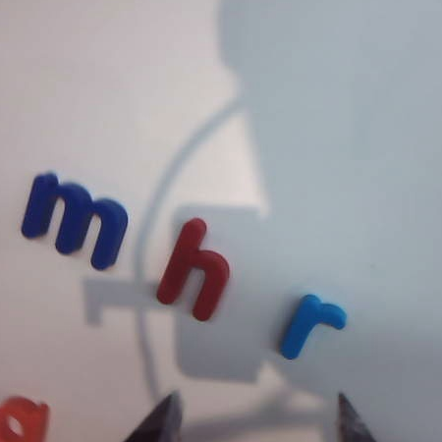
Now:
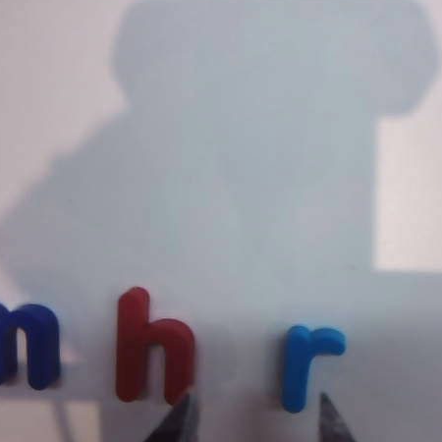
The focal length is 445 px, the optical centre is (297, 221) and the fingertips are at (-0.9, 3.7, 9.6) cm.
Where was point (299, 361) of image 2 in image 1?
[304, 323]
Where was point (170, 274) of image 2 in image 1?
[227, 218]
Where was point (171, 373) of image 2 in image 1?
[204, 294]
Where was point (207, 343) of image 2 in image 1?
[238, 282]
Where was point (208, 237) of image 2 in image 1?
[266, 200]
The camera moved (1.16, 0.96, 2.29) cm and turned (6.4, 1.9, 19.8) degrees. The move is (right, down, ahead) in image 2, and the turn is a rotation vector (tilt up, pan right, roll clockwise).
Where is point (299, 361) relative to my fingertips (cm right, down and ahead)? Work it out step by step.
In image 1: (304, 323)
Lens distortion: small
Without the rotation = (304, 323) rotated by (-6.4, -1.9, -19.8) degrees = (333, 370)
Shift in x = 333 - 299 = 34 px
Pixels from centre = 333 - 297 = 36 px
Depth = (focal length * move right - pixels from centre * move ahead) / shift = (445 * 1.16 - 36 * 2.29) / 34 = (516.2 - 82.44) / 34 = 433.76 / 34 = 12.8 cm
Right of the camera = (x - centre x) * depth / focal length = (299 - 297) * 12.8 / 445 = 0.1 cm
Down from the camera = (y - centre y) * depth / focal length = (361 - 221) * 12.8 / 445 = 4.0 cm
From the fingertips = (right, down, depth) - fingertips = (0.1, 4.0, 12.8) - (-0.9, 3.7, 9.6) = (1.0, 0.3, 3.2) cm
If I closed now, would that point be between the fingertips? no
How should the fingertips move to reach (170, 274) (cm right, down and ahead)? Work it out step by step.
In image 1: (227, 218)
Lens distortion: small
Without the rotation = (227, 218) rotated by (-6.4, -1.9, -19.8) degrees = (223, 294)
Shift in x = 223 - 170 = 53 px
Pixels from centre = 223 - 297 = -74 px
Depth = (focal length * move right - pixels from centre * move ahead) / shift = (445 * 1.16 - (-74) * 2.29) / 53 = (516.2 - (-169.46)) / 53 = 685.66 / 53 = 12.9 cm
Right of the camera = (x - centre x) * depth / focal length = (170 - 297) * 12.9 / 445 = -3.7 cm
Down from the camera = (y - centre y) * depth / focal length = (274 - 221) * 12.9 / 445 = 1.5 cm
From the fingertips = (right, down, depth) - fingertips = (-3.7, 1.5, 12.9) - (-0.9, 3.7, 9.6) = (-2.8, -2.2, 3.3) cm
If I closed now, would that point be between the fingertips? no
